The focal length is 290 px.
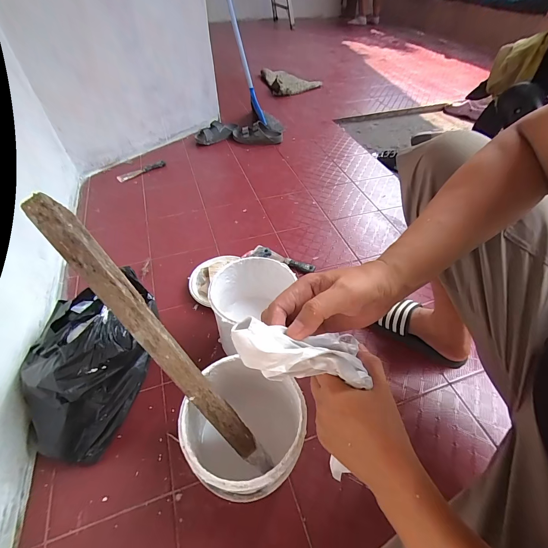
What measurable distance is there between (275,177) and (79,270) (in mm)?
955

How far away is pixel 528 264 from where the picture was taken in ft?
1.217

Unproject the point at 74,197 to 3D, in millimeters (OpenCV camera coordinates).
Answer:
(-784, -299, 1150)

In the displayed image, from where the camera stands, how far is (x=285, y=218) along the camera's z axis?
1.041 metres

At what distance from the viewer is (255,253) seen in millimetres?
851

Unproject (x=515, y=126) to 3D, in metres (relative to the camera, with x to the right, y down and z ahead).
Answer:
(0.262, -0.160, 0.317)

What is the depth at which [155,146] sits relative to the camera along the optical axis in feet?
4.838

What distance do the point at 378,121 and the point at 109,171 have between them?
4.729 ft

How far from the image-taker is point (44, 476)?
536mm

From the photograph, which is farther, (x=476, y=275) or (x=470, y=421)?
(x=470, y=421)

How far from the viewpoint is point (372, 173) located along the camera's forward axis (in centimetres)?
124.0

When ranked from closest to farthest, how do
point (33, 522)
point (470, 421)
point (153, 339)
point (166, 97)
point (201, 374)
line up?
point (153, 339) → point (201, 374) → point (33, 522) → point (470, 421) → point (166, 97)

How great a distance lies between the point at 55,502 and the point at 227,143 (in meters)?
1.407

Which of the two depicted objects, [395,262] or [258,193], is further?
[258,193]

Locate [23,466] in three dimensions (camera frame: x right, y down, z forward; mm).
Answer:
(-459, 352, 536)

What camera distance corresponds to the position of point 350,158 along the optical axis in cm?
132.6

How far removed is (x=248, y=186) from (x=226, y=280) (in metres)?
0.654

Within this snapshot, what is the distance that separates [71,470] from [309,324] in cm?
59.5

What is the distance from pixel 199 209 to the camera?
1078 mm

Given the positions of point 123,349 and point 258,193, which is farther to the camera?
point 258,193

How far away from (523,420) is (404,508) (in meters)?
0.226

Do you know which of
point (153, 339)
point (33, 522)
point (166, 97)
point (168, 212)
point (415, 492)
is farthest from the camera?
point (166, 97)

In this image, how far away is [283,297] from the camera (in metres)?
0.285
